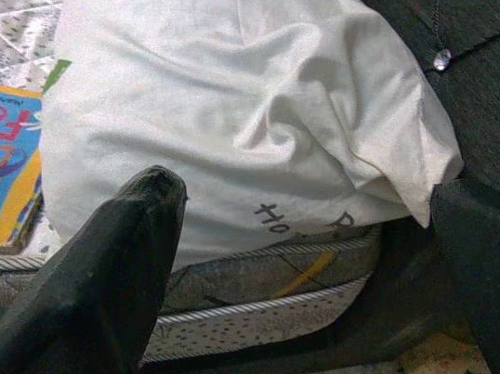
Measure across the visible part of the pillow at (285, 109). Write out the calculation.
True size ≈ 32.6 cm
Edges: (43, 109), (444, 109)
Size in the image = 444 - 43 = 401 px
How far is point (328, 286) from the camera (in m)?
0.417
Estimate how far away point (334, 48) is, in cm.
27.2
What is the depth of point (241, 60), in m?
0.279
